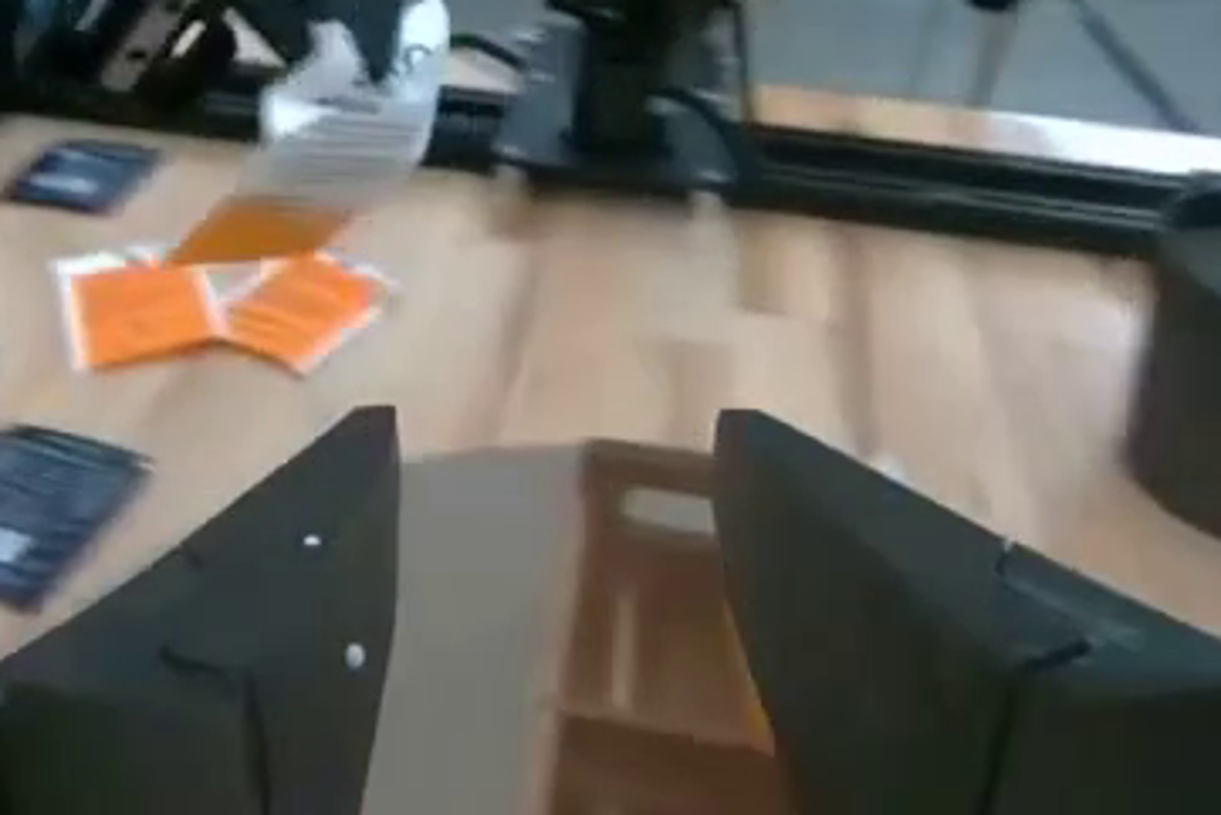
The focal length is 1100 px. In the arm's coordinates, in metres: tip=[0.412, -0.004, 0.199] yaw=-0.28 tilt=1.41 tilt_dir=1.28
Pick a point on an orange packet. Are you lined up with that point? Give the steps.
Orange packet: at (316, 299)
Spot straight below the gripper: below the image
Error right in the image ≈ -0.068 m
Error up in the image ≈ 0.342 m
Image right, in the arm's axes = (cos(yaw), sin(yaw)) = (cos(-0.28), sin(-0.28)) = (0.961, -0.276)
Image up, in the arm's axes = (-sin(yaw), cos(yaw)) = (0.276, 0.961)
Move = error right × image right + error up × image up = -0.068 × (0.961, -0.276) + 0.342 × (0.276, 0.961) = (0.029, 0.347) m
Goal = tip + move = (0.412, -0.004) + (0.029, 0.347) = (0.441, 0.343) m
Distance to move = √(0.029² + 0.347²) = 0.348 m
Lined up (within 0.02 m)? 0.348 ≥ 0.02, so no
